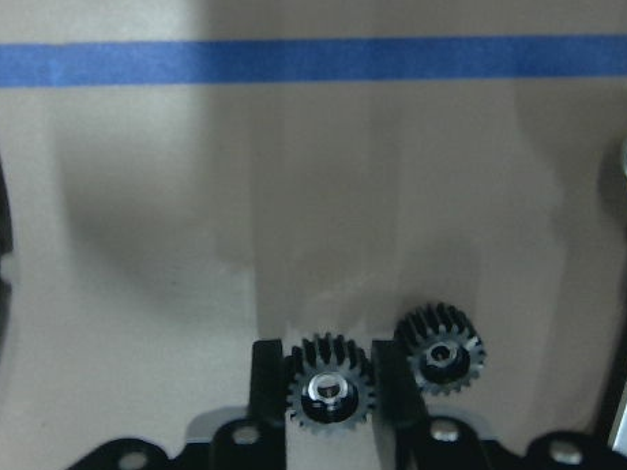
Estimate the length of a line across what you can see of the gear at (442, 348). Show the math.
Actual span ≈ 2.3 cm
Opposite edges: (424, 307), (461, 389)
Span in pixels = √((461 − 424)² + (389 − 307)²) = 90 px
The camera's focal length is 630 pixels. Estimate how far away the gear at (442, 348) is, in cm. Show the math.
Distance from the camera = focal length × actual span ÷ span in pixels = 630 × 2.3 ÷ 90 = 16.1 cm
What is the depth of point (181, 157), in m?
0.15
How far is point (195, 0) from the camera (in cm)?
14.0
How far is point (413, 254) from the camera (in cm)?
16.2
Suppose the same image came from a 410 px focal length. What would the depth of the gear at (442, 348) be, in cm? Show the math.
Distance from the camera = focal length × actual span ÷ span in pixels = 410 × 2.3 ÷ 90 = 10.5 cm
